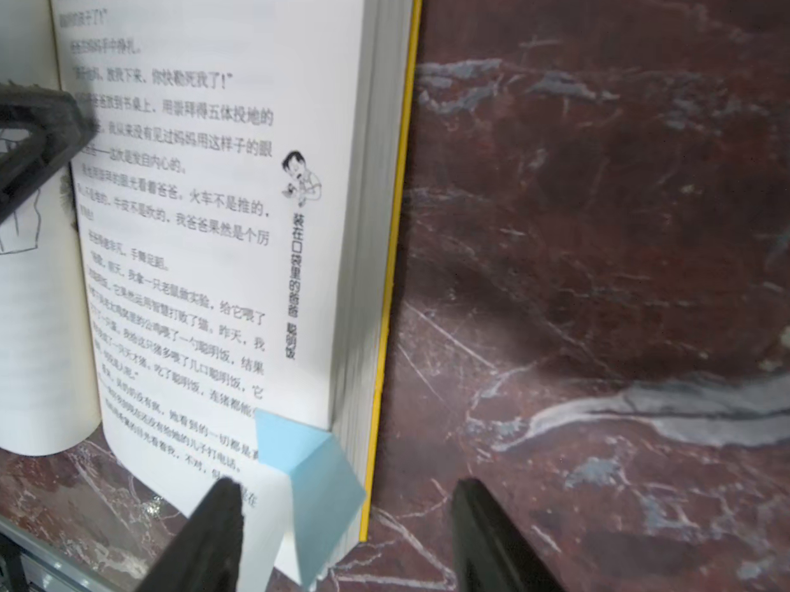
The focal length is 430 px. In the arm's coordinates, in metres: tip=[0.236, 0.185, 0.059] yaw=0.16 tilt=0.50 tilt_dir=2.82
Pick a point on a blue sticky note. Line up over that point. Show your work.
Blue sticky note: pixel (298, 448)
Going straight down, the gripper lands at: (417, 385)
Gap right in the picture ≈ -0.026 m
Gap up in the picture ≈ -0.011 m
Picture right, in the arm's axes = (cos(yaw), sin(yaw)) = (cos(0.16), sin(0.16)) = (0.987, 0.159)
Picture up, in the arm's axes = (-sin(yaw), cos(yaw)) = (-0.159, 0.987)
Move = gap right × picture right + gap up × picture up = -0.026 × (0.987, 0.159) + (-0.011) × (-0.159, 0.987) = (-0.024, -0.015) m
New position = tip + move = (0.236, 0.185) + (-0.024, -0.015) = (0.212, 0.170) m
Distance to move = √((-0.024)² + (-0.015)²) = 0.028 m
Lined up already (within 0.02 m)? 0.028 ≥ 0.02, so no
